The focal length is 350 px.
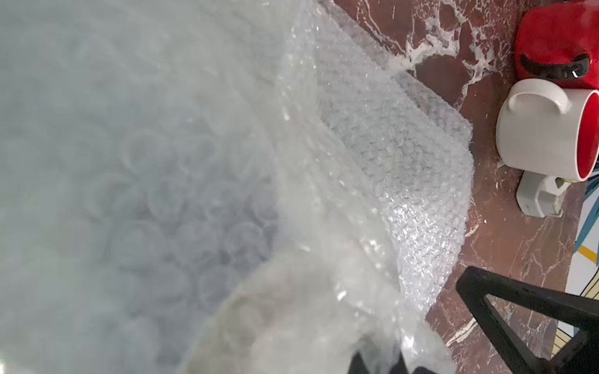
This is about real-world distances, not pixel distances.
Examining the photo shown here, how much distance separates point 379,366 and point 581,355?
13.9cm

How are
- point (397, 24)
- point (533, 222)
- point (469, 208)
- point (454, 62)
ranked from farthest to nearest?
point (533, 222) > point (469, 208) > point (454, 62) > point (397, 24)

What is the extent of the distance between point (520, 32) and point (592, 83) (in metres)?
0.088

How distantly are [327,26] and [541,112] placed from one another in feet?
0.754

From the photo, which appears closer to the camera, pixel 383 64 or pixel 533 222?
pixel 383 64

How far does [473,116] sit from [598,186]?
0.501 m

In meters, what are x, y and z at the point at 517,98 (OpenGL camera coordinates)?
(0.215, 0.081, -0.309)

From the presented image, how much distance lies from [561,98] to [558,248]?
36.4 centimetres

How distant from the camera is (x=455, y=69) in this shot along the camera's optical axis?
0.929 ft

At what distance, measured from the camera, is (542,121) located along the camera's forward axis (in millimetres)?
293

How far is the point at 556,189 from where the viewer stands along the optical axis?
387mm

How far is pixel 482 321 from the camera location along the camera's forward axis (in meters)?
0.178

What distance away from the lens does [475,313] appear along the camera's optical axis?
17.9cm

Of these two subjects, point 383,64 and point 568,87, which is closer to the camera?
point 383,64

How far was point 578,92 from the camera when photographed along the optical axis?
0.911 ft

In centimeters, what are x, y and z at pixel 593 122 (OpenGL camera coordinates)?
(30.0, 6.0, -30.5)

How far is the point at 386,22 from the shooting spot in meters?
0.231

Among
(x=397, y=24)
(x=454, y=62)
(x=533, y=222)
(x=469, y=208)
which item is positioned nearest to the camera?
(x=397, y=24)

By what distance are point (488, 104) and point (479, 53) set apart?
0.052 meters

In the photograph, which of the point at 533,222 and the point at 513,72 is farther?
the point at 533,222

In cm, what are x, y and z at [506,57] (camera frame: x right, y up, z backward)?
(21.7, 12.7, -32.7)

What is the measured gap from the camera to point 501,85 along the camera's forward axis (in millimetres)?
330

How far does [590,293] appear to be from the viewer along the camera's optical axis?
592 millimetres
